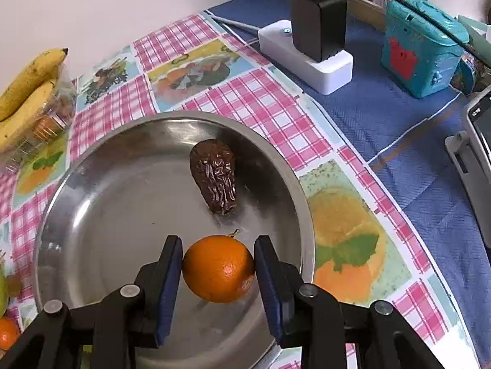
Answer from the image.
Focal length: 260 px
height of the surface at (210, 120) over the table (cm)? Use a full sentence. Relative to the table, the height of the surface at (210, 120) is 3.2 centimetres.
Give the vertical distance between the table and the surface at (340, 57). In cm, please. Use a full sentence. Measured up from the table, the surface at (340, 57) is at 2.3 centimetres.
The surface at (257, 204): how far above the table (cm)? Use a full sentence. The surface at (257, 204) is 0.0 centimetres above the table.
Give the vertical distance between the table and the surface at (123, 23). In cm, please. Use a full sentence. Relative to the table, the height of the surface at (123, 23) is 3.8 centimetres.
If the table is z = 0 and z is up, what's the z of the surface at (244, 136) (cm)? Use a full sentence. Measured up from the table, the surface at (244, 136) is at 3.2 centimetres.
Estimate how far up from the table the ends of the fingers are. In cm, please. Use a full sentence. The fingertips are 5.4 centimetres off the table.
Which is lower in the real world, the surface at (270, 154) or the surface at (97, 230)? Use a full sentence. Of the surface at (270, 154) and the surface at (97, 230), the surface at (97, 230) is lower.
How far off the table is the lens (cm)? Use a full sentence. The lens's height over the table is 18.0 centimetres.
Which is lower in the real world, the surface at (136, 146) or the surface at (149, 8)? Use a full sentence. The one that's lower is the surface at (136, 146).
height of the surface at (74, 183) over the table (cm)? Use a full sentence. The surface at (74, 183) is 2.4 centimetres above the table.
